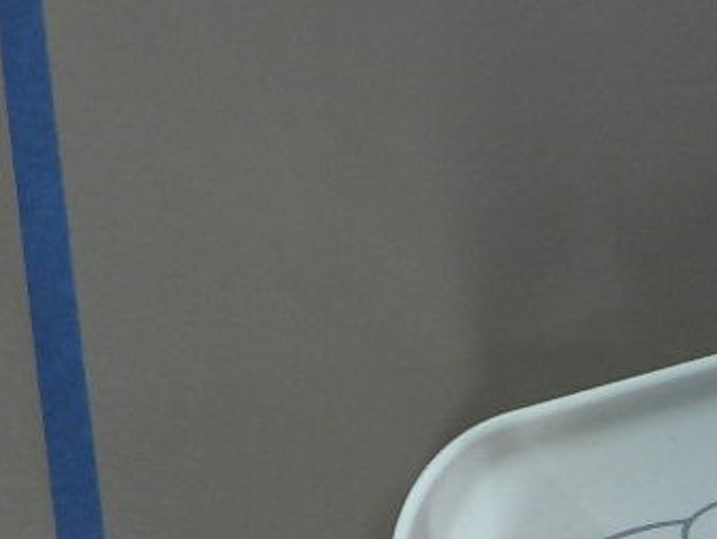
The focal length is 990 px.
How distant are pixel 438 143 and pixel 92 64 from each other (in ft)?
0.264

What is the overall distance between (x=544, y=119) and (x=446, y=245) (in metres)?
0.039

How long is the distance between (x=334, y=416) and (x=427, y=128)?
0.232 ft

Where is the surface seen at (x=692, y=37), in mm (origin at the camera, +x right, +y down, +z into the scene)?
(83, -58, 239)

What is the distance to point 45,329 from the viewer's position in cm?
22.3

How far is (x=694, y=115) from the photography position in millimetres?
238

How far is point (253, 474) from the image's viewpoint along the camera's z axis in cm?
22.5

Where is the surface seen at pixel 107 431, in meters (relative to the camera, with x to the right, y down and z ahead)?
(-0.055, 0.036, 0.223)

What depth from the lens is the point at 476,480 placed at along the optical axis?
0.226 meters

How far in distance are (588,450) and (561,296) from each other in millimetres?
37

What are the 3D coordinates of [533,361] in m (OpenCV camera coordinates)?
(0.041, 0.022, 0.232)

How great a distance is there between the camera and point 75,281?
225mm

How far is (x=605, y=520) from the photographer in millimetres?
229

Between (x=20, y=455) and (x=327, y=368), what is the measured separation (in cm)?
6.9

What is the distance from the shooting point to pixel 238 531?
0.224 meters

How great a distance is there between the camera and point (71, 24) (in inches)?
8.97

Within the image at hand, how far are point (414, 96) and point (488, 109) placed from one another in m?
0.018

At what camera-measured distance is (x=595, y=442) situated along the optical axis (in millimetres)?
230
